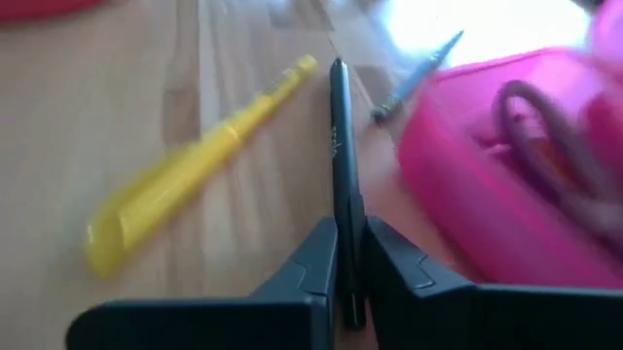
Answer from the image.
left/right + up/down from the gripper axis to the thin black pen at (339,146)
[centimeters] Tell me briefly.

Shift 0.1 centimeters to the left and 2.1 centimeters up.

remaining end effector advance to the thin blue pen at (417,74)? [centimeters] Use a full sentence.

To be level with the thin blue pen at (417,74), the gripper must still advance 11.9 centimeters.

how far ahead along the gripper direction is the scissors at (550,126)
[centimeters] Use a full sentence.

Ignoring sideways offset, the scissors at (550,126) is ahead of the fingertips along the approach axis by 3.8 centimeters.

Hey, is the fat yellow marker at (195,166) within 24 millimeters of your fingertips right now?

no

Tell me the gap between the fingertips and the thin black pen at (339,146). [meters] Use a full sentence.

Distance from the claw tips to the thin black pen at (339,146) is estimated at 0.039 meters.

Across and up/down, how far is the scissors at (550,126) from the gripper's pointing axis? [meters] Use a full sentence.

The gripper should go 0.090 meters to the right and 0.028 meters up.

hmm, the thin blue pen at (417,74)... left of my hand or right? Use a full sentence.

For alignment with the thin blue pen at (417,74), the direction of travel is right.

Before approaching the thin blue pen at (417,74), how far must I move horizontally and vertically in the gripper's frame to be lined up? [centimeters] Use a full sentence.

Move the gripper 5.4 centimeters to the right and 4.6 centimeters up.

